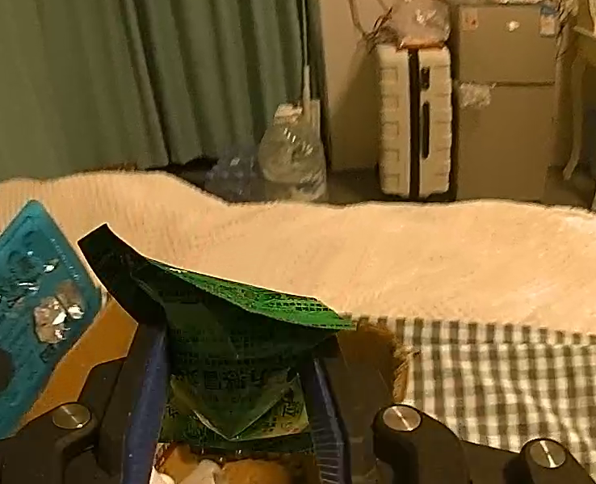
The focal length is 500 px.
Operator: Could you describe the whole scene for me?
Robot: A gripper is holding a crumpled green packet above an open cardboard box, with a blue blister pack off to the left. Behind it are a cream-coloured blanket and a checked cloth. Further back in the room are green curtains, a large clear plastic bottle, a white suitcase and a grey two-door cabinet that looks like a fridge.
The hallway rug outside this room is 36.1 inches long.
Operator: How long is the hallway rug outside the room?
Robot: The hallway rug is 36.1 inches long.
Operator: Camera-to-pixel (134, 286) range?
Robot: 110 mm
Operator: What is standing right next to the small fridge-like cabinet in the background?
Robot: A white suitcase with dark trim is standing next to it.
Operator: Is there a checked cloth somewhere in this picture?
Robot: Yes, a checked cloth is visible on the right side.
